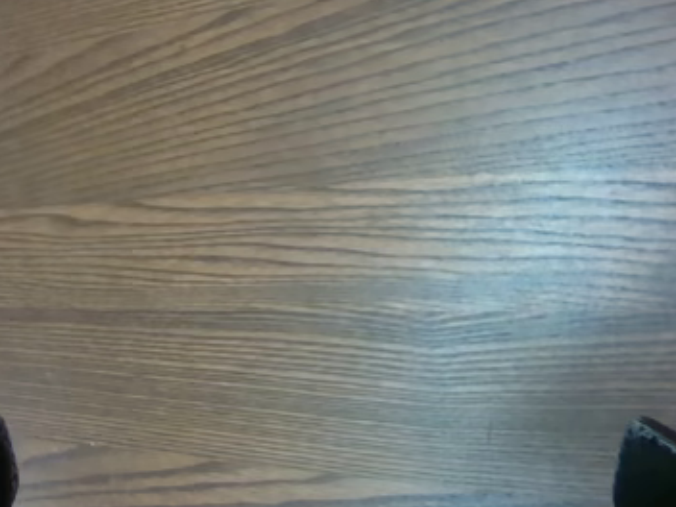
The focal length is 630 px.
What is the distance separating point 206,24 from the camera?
0.401 meters

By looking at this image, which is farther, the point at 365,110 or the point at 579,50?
the point at 365,110

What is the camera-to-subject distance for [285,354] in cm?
36.9

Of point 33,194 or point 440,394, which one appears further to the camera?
point 33,194

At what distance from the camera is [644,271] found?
305 mm

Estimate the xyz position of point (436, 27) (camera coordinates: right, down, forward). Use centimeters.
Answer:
(5.5, -12.7, 34.7)

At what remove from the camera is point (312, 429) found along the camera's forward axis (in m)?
0.360

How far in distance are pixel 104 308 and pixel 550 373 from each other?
0.927ft

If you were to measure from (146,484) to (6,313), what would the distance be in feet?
0.548

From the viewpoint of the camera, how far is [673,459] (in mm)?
84

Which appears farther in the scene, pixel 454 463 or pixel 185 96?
pixel 185 96

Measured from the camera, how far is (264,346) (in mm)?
374

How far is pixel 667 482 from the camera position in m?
0.085

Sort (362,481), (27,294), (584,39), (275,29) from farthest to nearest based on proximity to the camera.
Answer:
(27,294)
(275,29)
(362,481)
(584,39)

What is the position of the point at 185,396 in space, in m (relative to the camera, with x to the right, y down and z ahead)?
(-0.096, 0.089, 0.391)

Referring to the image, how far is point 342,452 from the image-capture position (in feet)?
1.159

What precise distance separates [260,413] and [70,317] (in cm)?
15.9

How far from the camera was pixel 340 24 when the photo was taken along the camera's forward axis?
367 mm

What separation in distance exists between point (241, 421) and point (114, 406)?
0.313 feet

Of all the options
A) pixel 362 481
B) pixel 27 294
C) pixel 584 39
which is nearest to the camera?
pixel 584 39

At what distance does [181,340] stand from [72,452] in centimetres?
11.6

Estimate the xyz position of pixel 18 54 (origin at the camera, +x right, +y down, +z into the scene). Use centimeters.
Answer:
(-24.7, -15.3, 46.0)

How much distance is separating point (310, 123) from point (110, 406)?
8.95 inches
